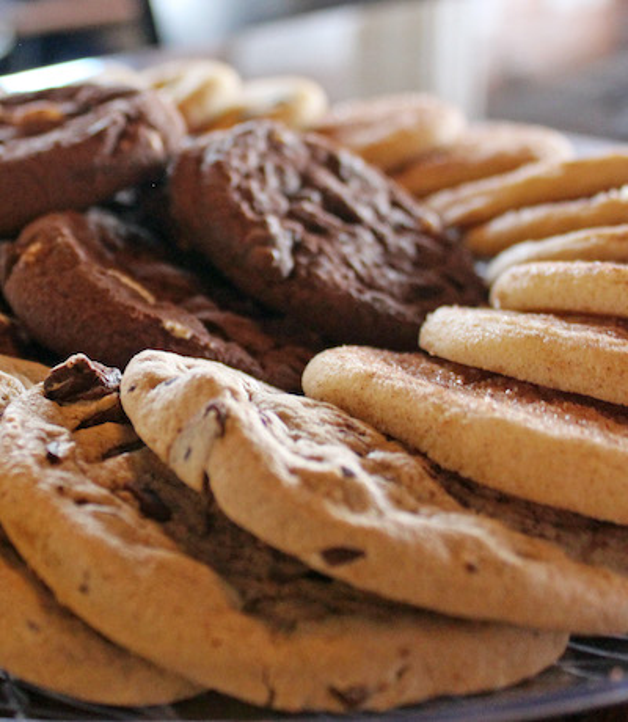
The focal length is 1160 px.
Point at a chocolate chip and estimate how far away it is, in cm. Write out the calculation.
Pixel: (80, 380)
Opposite edges: (44, 385), (121, 375)
Apparent size = √((121 - 44)² + (385 - 375)²) = 78 px
True size ≈ 1.5 cm
Distance = focal length × true size / apparent size = 1160 × 1.5 / 78 = 22.3 cm
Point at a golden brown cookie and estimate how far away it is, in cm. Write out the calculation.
Pixel: (481, 156)
Opposite edges: (394, 178), (564, 135)
Apparent size = √((564 - 394)² + (178 - 135)²) = 175 px
True size ≈ 5.3 cm
Distance = focal length × true size / apparent size = 1160 × 5.3 / 175 = 35.1 cm
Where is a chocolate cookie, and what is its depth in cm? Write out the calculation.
Pixel: (316, 234)
Opposite edges: (175, 162), (473, 303)
Apparent size = √((473 - 175)² + (303 - 162)²) = 330 px
True size ≈ 7.7 cm
Distance = focal length × true size / apparent size = 1160 × 7.7 / 330 = 27.1 cm
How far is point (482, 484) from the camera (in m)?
0.205
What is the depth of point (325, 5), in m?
0.438
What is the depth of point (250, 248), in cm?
25.5
